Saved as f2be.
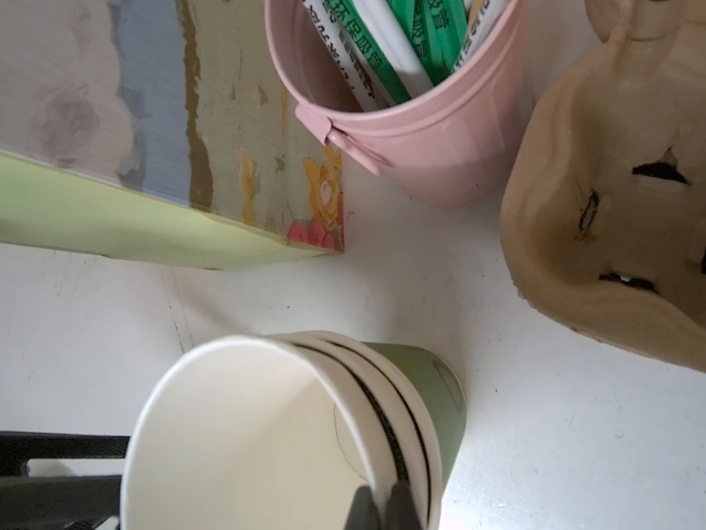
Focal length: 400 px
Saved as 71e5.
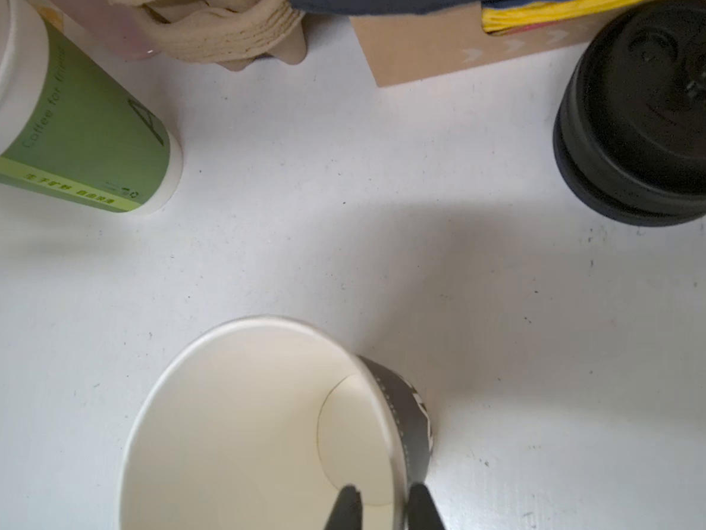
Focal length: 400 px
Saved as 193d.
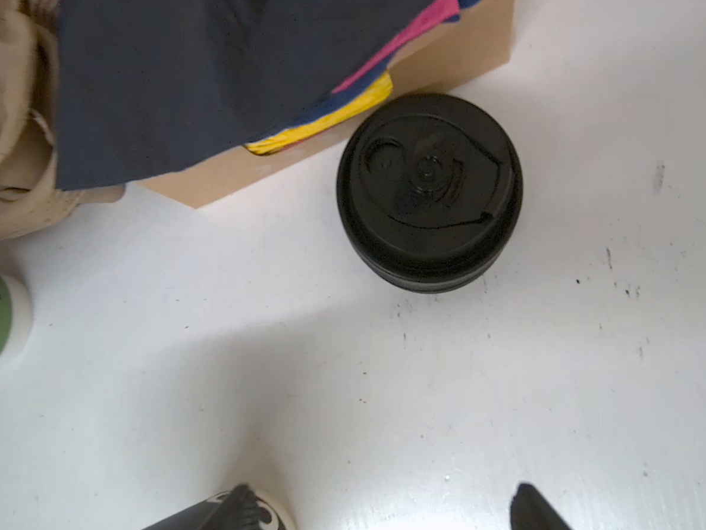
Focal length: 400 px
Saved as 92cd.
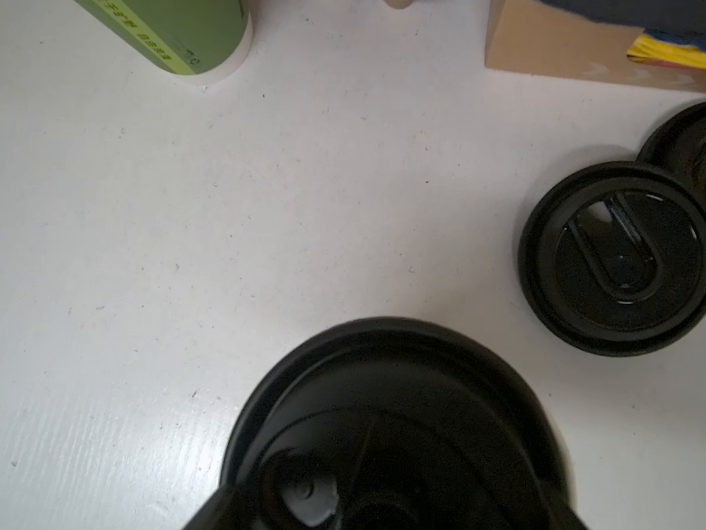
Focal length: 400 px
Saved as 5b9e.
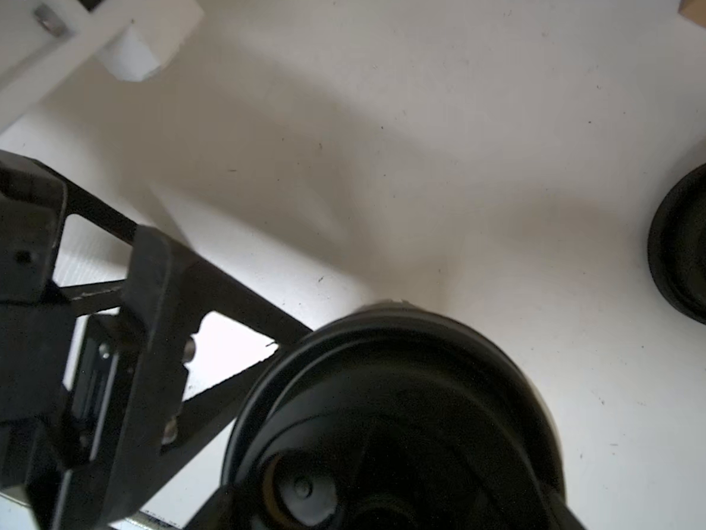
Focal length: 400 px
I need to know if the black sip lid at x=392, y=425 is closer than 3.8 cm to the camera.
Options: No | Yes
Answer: No
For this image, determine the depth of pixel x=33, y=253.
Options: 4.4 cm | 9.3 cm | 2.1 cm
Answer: 9.3 cm
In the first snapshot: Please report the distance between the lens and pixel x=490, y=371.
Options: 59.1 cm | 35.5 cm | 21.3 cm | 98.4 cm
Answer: 21.3 cm
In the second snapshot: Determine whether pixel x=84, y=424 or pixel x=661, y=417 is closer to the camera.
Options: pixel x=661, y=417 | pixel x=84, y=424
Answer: pixel x=661, y=417
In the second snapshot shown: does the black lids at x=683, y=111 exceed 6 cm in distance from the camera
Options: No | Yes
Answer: Yes
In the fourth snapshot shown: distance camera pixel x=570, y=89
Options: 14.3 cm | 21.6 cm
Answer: 21.6 cm
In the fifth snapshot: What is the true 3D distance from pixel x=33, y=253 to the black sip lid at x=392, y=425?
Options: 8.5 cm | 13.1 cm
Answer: 8.5 cm
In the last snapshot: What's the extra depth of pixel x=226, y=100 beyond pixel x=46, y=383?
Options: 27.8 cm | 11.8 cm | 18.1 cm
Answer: 11.8 cm
